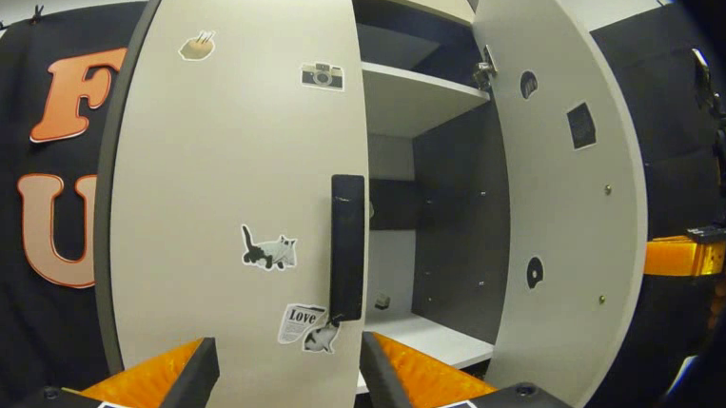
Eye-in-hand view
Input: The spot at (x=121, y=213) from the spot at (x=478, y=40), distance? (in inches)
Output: About 23.1 inches apart.
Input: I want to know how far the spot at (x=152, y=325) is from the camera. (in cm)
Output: 21.1 centimeters or so.
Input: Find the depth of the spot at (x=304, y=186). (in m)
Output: Looks like 0.280 meters.
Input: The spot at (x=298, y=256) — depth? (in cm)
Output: 27.2 centimeters or so.
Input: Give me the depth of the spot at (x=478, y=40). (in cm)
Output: The spot at (x=478, y=40) sits about 43.5 centimeters away.
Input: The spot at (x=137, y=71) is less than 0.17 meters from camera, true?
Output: nope
